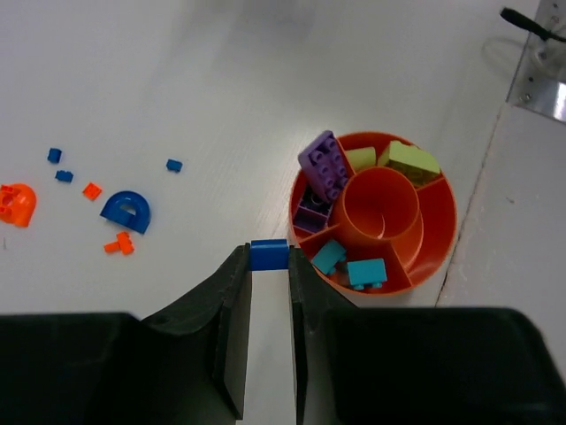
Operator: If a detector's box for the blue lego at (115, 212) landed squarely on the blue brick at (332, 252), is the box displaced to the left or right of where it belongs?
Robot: right
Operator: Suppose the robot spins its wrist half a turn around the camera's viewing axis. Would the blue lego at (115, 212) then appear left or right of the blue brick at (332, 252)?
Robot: right
